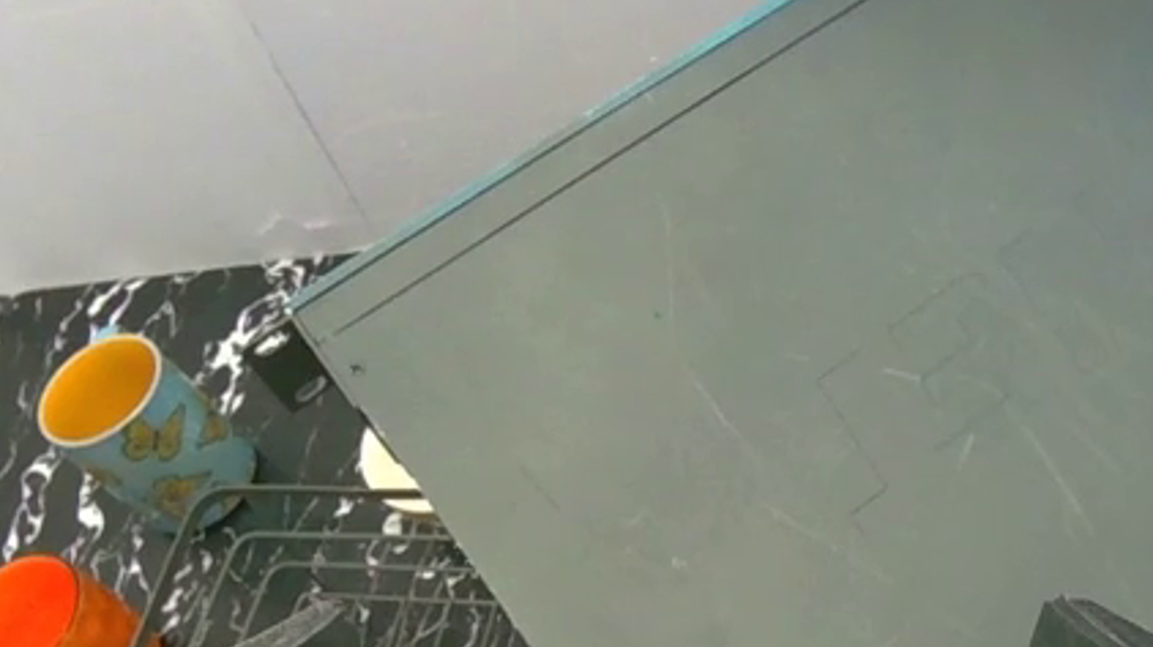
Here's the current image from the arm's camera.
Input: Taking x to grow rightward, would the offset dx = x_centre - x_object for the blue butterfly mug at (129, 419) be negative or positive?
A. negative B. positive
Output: B
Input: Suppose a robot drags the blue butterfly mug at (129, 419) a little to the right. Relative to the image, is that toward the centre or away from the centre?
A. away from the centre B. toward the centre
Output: B
